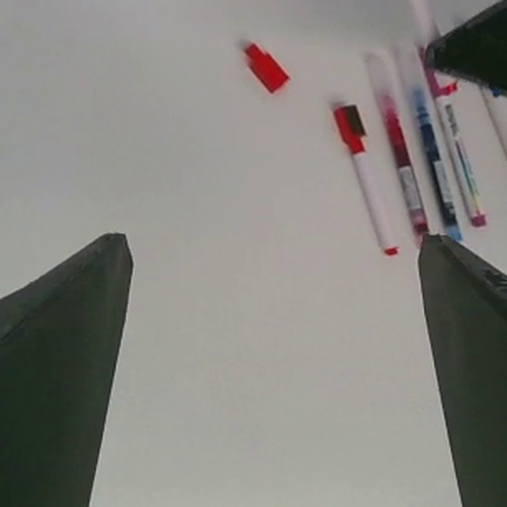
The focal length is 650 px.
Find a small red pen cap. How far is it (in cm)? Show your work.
Pixel: (265, 68)
Opposite edges: (245, 44), (280, 86)
Size in the image = √((280 - 245)² + (86 - 44)²) = 55 px
True size ≈ 3.6 cm
Depth = focal length · true size / size in the image = 650 · 3.6 / 55 = 42.5 cm
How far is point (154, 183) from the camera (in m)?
0.38
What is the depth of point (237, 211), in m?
0.39
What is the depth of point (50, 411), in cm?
9.9
